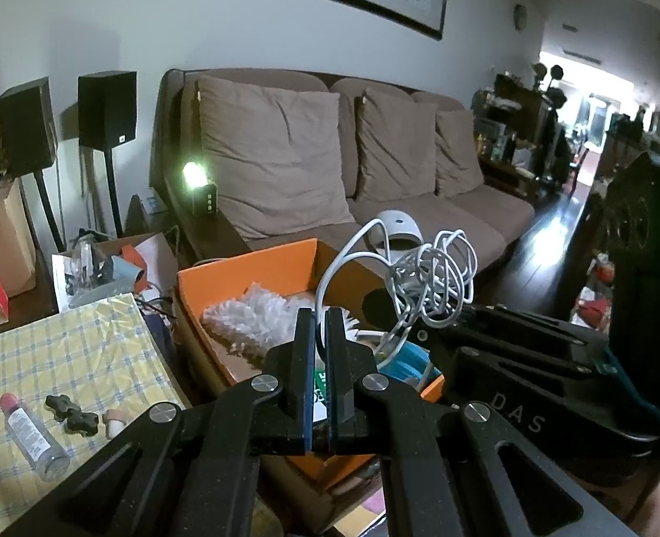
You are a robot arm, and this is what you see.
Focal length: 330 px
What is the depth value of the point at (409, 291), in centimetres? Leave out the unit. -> 14.8
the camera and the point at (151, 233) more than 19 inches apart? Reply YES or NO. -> YES
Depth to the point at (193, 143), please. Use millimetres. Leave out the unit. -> 912
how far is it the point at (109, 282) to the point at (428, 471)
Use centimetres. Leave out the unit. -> 78.8
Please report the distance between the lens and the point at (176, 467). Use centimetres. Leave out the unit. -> 5.9
